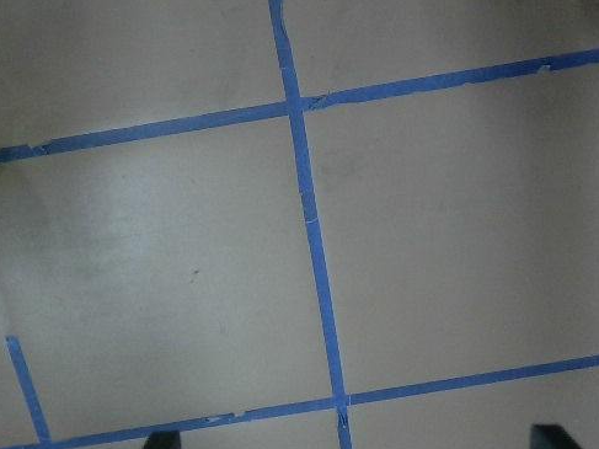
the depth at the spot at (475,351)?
0.457 m

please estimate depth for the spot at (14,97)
0.399 m

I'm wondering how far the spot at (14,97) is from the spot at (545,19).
0.368 m

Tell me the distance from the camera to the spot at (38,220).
0.423 m

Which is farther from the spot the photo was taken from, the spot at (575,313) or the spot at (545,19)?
the spot at (575,313)

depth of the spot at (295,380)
0.462 m

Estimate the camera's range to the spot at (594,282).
0.442 m

